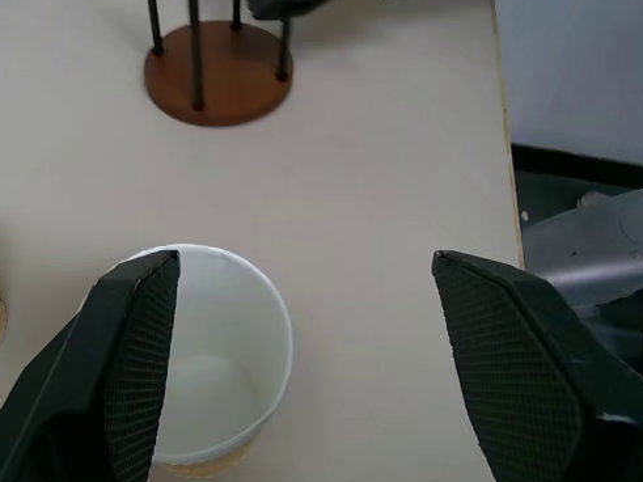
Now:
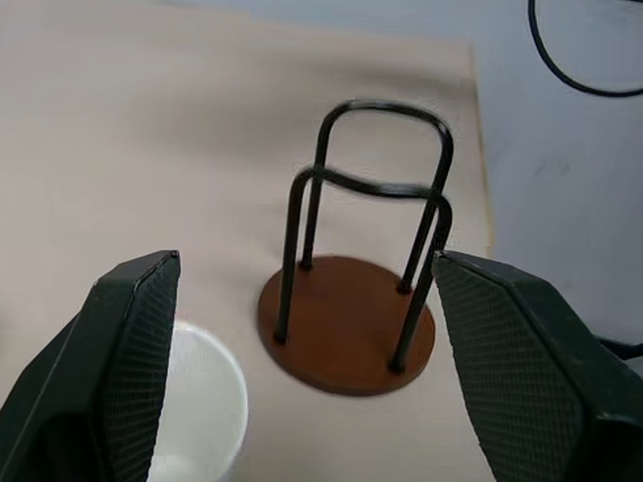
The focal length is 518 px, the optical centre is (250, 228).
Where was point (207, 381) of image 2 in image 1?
[237, 295]
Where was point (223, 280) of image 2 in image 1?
[226, 163]
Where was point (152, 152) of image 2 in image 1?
[125, 16]
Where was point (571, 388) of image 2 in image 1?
on the gripper
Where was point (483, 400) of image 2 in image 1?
on the gripper
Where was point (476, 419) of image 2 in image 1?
on the gripper
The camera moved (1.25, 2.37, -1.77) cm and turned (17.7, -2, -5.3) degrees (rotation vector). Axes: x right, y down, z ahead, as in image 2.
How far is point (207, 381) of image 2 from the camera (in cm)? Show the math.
In image 1: (237, 295)
Lens distortion: small
With the camera's turn undone = (237, 295) rotated by (-17.7, 2, 5.3) degrees = (240, 469)
Parallax in y = 469 − 381 = 88 px
Pixels from centre = 469 − 228 = 241 px
Depth = (focal length × move down − pixels from centre × move ahead) / parallax = (518 × 2.37 − 241 × (-1.77)) / 88 = (1227.66 − (-426.57)) / 88 = 1654.23 / 88 = 18.8 cm
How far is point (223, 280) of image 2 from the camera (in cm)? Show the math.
In image 1: (226, 163)
Lens distortion: small
With the camera's turn undone = (226, 163) rotated by (-17.7, 2, 5.3) degrees = (243, 323)
Parallax in y = 323 − 280 = 43 px
Pixels from centre = 323 − 228 = 95 px
Depth = (focal length × move down − pixels from centre × move ahead) / parallax = (518 × 2.37 − 95 × (-1.77)) / 43 = (1227.66 − (-168.15)) / 43 = 1395.81 / 43 = 32.5 cm
